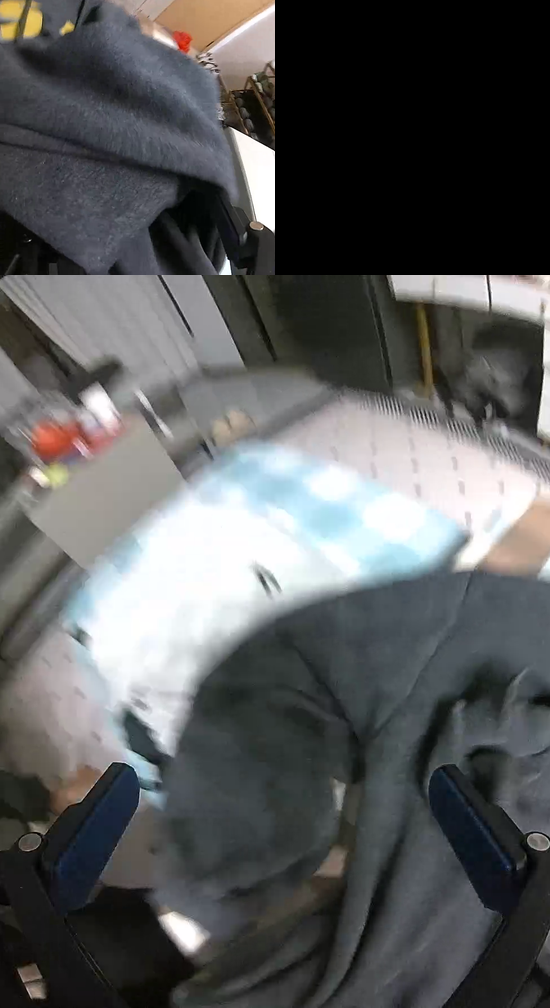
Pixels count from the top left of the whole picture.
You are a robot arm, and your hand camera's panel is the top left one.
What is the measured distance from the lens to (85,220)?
6.4 cm

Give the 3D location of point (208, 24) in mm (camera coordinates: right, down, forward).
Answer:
(674, -1163, 1540)

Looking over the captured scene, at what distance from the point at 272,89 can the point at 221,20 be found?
999mm

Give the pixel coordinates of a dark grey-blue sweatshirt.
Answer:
[83,108]

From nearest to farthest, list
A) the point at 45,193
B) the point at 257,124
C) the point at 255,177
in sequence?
the point at 45,193
the point at 255,177
the point at 257,124

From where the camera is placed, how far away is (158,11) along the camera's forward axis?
108.9 cm

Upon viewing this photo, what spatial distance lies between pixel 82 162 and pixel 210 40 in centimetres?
211.3

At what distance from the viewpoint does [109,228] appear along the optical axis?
0.220 ft

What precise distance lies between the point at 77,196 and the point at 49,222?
1.5cm

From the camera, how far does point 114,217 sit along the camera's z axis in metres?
0.070

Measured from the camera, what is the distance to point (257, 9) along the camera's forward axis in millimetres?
1270

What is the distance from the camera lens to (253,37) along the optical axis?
53.54 inches

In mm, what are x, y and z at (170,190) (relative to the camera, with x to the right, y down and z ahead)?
(15, 24, 82)

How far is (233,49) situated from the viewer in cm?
154.8

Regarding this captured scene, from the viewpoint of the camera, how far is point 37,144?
0.222ft

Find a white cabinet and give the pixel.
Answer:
(259,174)

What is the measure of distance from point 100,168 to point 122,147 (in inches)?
0.50

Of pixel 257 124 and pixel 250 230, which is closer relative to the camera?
pixel 250 230

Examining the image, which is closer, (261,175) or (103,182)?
(103,182)
